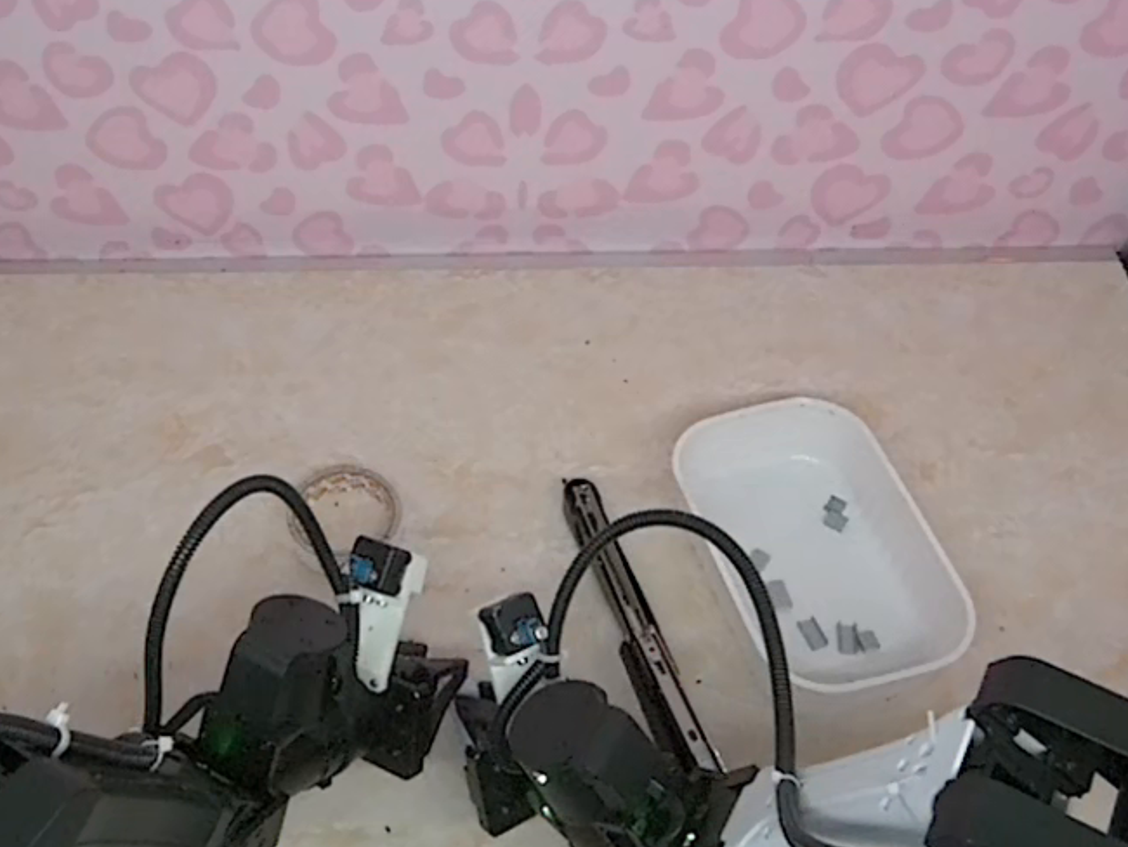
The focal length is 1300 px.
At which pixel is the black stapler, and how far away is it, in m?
(656, 681), 0.933 m
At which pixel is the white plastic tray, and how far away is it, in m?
(861, 585), 1.008 m
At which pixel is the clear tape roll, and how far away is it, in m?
(341, 497), 1.065 m
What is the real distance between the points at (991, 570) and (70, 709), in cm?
75.0
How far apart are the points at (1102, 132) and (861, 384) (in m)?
0.317
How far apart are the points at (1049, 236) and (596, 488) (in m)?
0.555
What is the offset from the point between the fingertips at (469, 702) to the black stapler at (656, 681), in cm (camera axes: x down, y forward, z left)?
-1.0, 2.1, -13.5
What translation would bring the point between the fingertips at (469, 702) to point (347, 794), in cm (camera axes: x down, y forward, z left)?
6.5, 0.0, 8.5
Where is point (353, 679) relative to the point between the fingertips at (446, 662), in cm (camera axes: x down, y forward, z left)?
-1.0, -9.5, 5.9
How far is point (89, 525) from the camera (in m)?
1.058
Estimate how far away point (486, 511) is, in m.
1.062
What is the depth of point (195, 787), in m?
0.658
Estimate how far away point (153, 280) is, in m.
1.234
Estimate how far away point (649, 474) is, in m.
1.082
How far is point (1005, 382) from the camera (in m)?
1.143
